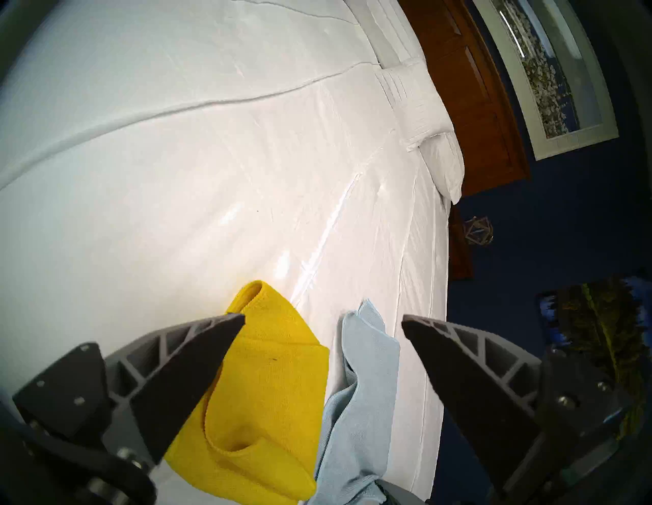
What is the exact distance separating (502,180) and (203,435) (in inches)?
86.53

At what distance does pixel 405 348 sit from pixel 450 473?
4.263 ft

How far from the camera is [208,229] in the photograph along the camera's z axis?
0.192 metres

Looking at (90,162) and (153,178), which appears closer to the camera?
(90,162)

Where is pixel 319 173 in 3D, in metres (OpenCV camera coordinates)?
(-0.007, -0.125, 0.391)

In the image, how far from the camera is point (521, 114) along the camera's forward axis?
140.3cm

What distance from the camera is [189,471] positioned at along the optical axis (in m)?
0.117

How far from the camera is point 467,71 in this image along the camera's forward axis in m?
1.360

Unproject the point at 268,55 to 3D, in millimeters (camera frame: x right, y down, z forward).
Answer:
(-89, -314, 358)

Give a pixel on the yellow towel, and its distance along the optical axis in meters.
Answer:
[261, 387], 0.178 meters

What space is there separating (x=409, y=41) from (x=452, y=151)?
558mm

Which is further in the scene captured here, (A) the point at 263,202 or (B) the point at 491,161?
(B) the point at 491,161

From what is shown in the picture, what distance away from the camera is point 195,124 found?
205 mm

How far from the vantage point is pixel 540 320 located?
1.301m

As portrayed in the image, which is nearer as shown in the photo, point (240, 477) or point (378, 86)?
point (240, 477)

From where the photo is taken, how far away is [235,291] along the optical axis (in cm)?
20.0

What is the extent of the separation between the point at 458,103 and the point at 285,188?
178.3 centimetres

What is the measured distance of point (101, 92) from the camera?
0.137 meters
